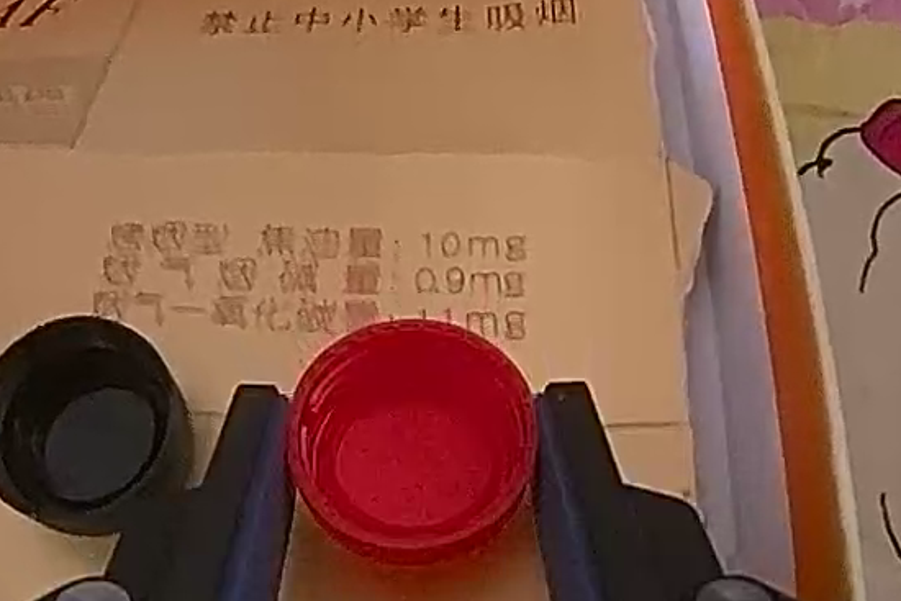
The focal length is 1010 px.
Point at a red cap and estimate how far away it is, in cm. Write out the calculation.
Location: (413, 460)
Edges: (411, 320), (411, 569)
Span in the image = 569 - 320 = 249 px
Actual span ~ 3.1 cm
Distance = focal length * actual span / span in the image = 1010 * 3.1 / 249 = 12.6 cm
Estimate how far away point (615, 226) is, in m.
0.16
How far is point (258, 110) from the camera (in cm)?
17.9
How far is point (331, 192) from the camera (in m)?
0.17
